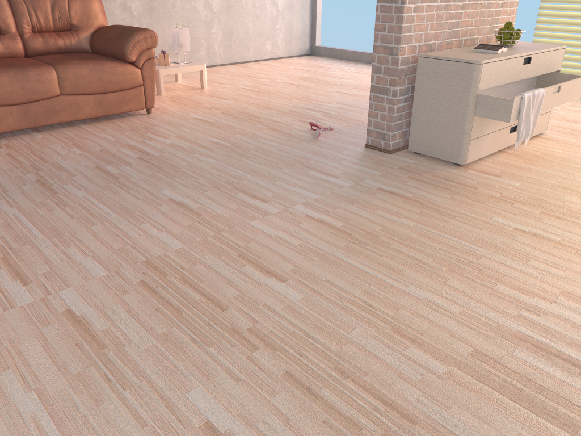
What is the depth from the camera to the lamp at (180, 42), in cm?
499.3
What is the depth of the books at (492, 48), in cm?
311.0
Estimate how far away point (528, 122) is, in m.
2.854
